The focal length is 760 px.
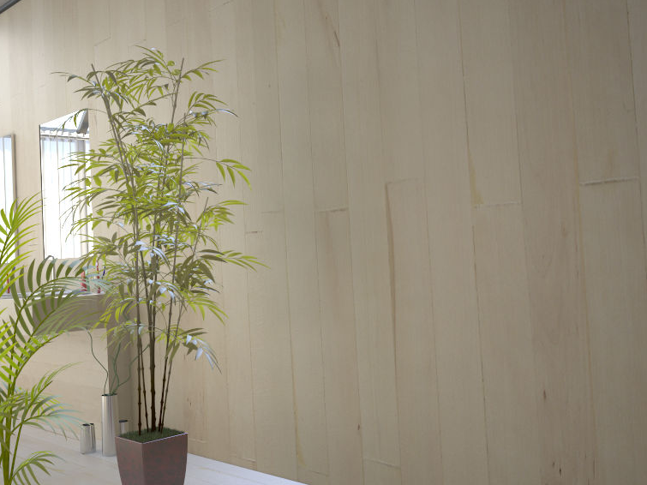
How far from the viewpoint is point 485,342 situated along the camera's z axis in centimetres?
248

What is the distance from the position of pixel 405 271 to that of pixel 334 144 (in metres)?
0.59

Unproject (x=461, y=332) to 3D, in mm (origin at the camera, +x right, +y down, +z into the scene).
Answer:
(457, 297, 2546)

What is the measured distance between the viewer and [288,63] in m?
3.11

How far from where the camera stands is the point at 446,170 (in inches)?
101

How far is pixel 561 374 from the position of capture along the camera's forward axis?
2.30 metres

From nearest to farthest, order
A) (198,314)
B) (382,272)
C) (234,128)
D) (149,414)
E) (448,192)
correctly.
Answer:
(448,192), (382,272), (234,128), (198,314), (149,414)

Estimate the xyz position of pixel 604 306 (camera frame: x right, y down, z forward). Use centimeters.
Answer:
(80, 18, 220)

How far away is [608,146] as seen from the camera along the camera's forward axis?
2.18m

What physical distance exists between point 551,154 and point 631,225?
0.32 metres

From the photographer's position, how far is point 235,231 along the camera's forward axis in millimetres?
3383

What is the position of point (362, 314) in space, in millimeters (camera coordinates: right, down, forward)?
(144, 271, 2857)

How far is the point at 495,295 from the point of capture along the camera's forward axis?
2450mm

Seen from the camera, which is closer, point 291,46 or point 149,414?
point 291,46

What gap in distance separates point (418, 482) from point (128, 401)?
6.25 feet

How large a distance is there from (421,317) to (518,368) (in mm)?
395

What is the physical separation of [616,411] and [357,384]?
0.99m

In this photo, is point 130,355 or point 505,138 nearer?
point 505,138

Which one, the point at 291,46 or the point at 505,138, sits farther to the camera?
the point at 291,46

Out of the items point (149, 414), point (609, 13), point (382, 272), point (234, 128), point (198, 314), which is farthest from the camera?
point (149, 414)

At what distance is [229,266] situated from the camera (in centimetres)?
342

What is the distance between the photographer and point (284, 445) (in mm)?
3181

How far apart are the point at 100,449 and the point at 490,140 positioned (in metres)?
2.55
